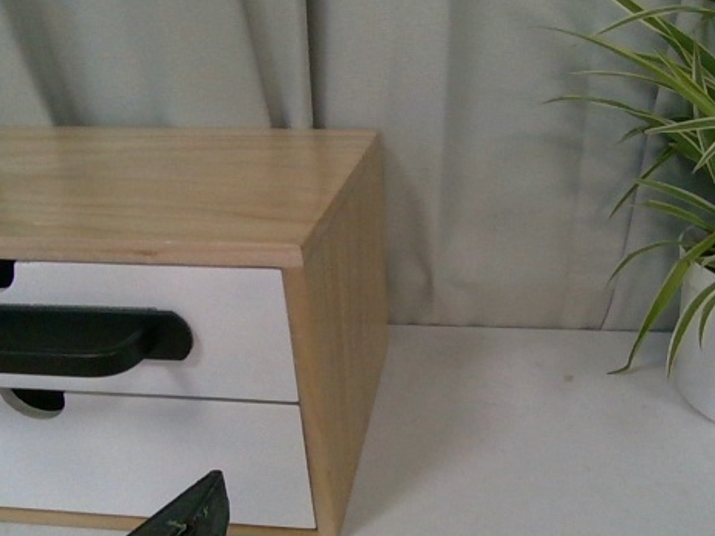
Prompt: Quick one: lateral offset from the jaws to the drawer at (234, 302)? A rough figure will do.
Response: Left: 10 centimetres

Prompt: 30 centimetres forward along the gripper axis — would that still leave it short of the drawer at (234, 302)?
Response: No

